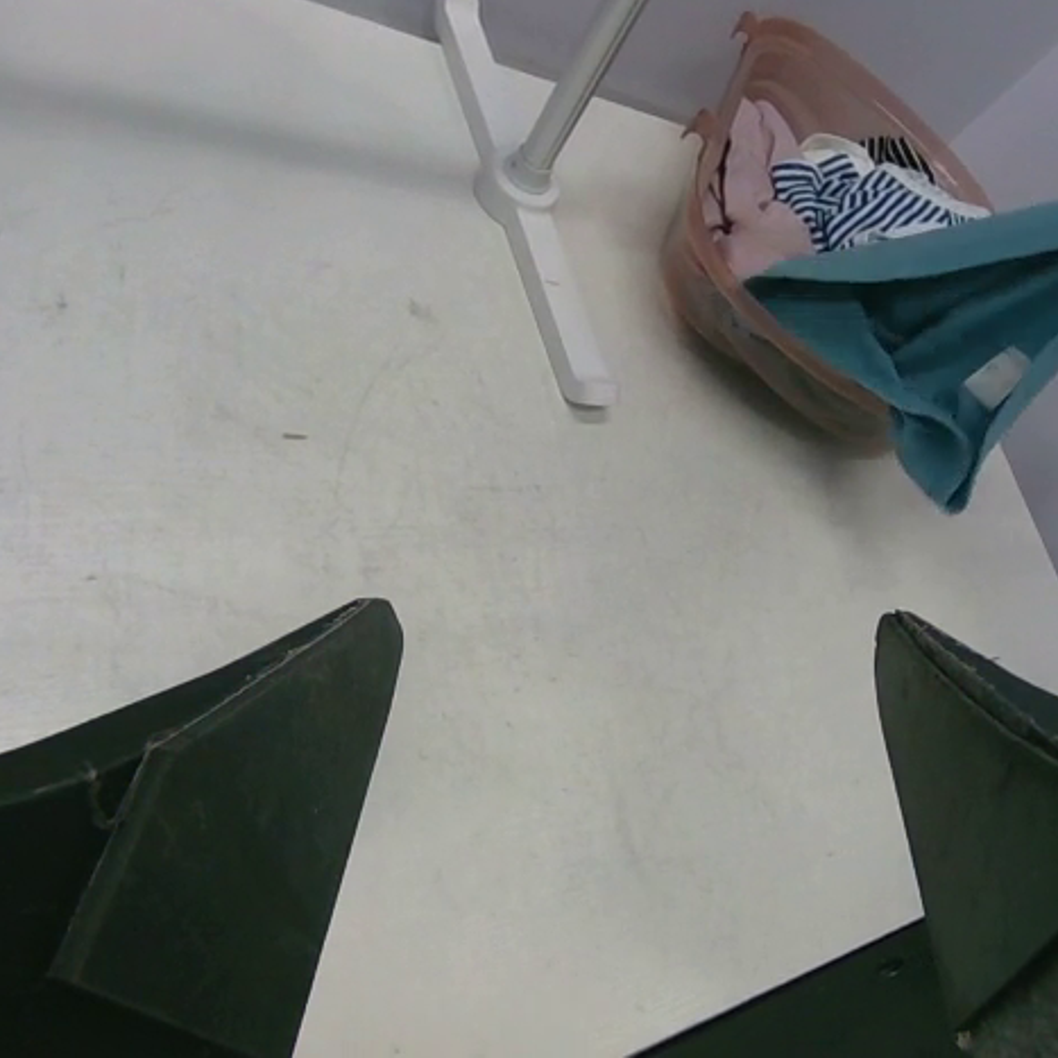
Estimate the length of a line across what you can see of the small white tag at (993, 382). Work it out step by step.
Actual size ≈ 4.1 cm
Edges: (977, 399), (1021, 354)
Apparent size = √((1021 − 977)² + (399 − 354)²) = 63 px
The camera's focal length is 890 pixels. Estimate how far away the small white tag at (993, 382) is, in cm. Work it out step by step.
Distance from the camera = focal length × actual size / apparent size = 890 × 4.1 / 63 = 57.9 cm
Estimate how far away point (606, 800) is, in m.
0.495
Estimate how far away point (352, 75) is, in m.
0.615
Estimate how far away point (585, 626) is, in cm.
53.6
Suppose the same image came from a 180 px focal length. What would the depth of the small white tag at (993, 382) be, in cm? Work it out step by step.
Distance from the camera = focal length × actual size / apparent size = 180 × 4.1 / 63 = 11.7 cm
